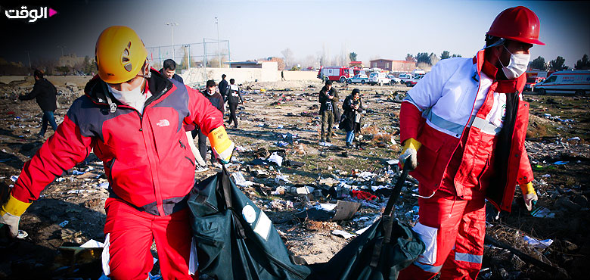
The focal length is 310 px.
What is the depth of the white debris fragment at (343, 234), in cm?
382.6
